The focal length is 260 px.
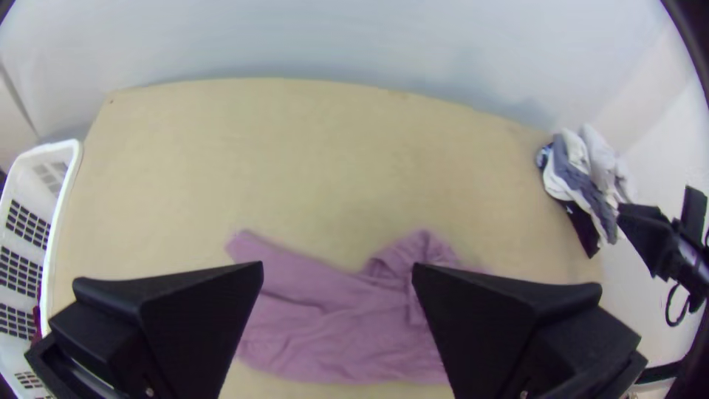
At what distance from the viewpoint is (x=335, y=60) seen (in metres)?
0.41

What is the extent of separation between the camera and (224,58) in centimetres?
35.9

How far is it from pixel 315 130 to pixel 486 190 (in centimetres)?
30.2

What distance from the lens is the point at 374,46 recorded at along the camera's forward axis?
38.7 centimetres

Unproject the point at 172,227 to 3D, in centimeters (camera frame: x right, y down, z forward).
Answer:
(-20.1, 2.8, 26.5)

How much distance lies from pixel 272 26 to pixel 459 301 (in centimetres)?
43.2

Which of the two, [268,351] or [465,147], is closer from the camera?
[268,351]

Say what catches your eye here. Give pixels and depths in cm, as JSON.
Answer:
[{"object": "t-shirt", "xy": [333, 325], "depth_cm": 25.7}]

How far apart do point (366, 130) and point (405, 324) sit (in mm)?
283

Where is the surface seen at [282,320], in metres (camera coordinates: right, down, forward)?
(-0.058, 0.125, 0.250)

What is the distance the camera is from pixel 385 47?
391 millimetres

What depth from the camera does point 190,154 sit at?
0.31 m

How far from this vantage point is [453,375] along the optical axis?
0.07m

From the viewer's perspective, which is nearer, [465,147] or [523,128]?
[465,147]

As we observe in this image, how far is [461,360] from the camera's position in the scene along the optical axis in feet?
0.21

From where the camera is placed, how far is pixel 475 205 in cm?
36.7

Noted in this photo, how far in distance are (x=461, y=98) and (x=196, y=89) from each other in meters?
0.56

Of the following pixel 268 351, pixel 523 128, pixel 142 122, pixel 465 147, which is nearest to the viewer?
pixel 268 351
